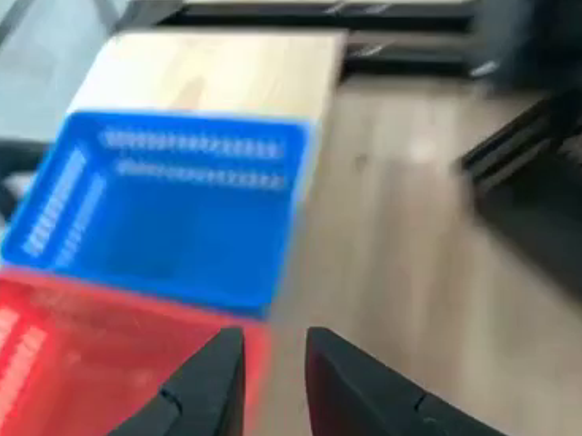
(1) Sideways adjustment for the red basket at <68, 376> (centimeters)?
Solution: left 10.8 centimeters
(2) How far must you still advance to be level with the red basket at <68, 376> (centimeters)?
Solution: 16.1 centimeters
